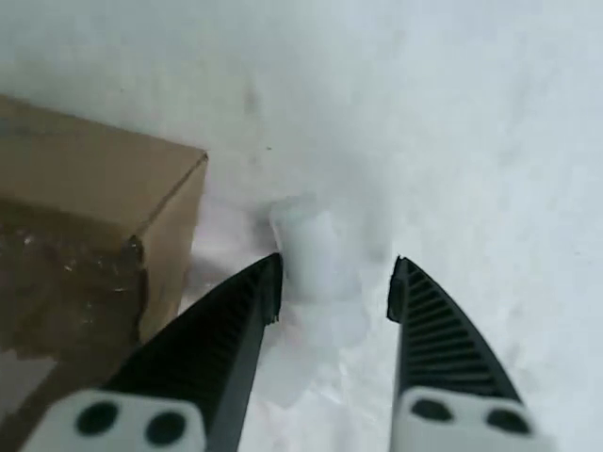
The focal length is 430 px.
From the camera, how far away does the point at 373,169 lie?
0.14 m

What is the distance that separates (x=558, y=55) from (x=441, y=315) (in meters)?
0.08

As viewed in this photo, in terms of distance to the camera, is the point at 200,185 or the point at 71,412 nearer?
the point at 71,412

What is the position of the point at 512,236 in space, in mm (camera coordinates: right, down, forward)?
(73, 5, 147)

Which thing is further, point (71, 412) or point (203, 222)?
point (203, 222)

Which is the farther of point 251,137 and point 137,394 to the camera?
point 251,137

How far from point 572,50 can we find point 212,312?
125 millimetres

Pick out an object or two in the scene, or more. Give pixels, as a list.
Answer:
- cardboard box [95, 174]

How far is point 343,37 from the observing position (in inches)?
4.89

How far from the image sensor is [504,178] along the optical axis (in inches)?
5.45

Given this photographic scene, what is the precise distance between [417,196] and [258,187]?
0.176 feet

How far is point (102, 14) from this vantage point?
0.410 feet

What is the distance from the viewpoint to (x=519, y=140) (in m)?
0.13

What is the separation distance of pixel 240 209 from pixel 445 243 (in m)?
0.07

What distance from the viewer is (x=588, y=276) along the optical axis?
151 mm

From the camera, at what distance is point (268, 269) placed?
0.13 metres

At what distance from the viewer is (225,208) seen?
0.15 metres

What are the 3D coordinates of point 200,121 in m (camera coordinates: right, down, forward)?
(-0.031, -0.032, 0.137)
